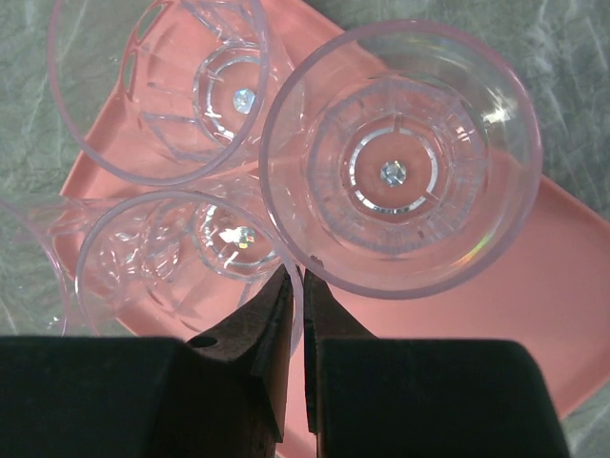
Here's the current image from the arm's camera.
Q: I'm wondering how far the tray seen at (543, 287) is from the surface at (316, 189). Roughly is fine. Reply in plain English.
A: Going straight from the surface at (316, 189) to the tray seen at (543, 287) covers 0.13 meters.
Q: What's the distance to the surface at (509, 326) from the camera position? Roughly is fine. Reply in plain English.
A: The camera is separated from the surface at (509, 326) by 0.20 meters.
Q: how far away is the tray seen at (543, 287) from the camera in this shot
Roughly is fine. Reply in plain English.
A: The tray seen at (543, 287) is at a depth of 0.19 meters.
Q: The surface at (134, 255) or the surface at (547, 273): which one is farther away from the camera? Reply in plain English.
A: Of the surface at (134, 255) and the surface at (547, 273), the camera is farther from the surface at (134, 255).
Q: which is deeper the surface at (316, 189) or the surface at (41, 331)
Reply in plain English.
A: Between the surface at (316, 189) and the surface at (41, 331), the one lying at greater depth is the surface at (41, 331).
